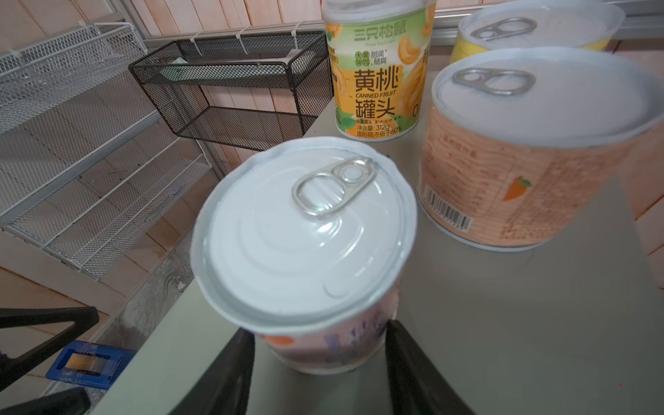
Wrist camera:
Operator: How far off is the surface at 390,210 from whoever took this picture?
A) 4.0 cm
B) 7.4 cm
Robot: B
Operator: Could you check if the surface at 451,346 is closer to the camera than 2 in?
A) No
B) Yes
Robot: A
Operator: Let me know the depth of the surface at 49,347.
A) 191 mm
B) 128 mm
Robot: A
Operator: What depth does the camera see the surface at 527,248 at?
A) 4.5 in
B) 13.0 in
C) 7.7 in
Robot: A
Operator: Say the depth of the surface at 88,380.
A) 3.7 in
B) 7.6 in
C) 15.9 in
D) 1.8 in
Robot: C
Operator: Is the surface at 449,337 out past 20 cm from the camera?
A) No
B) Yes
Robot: A
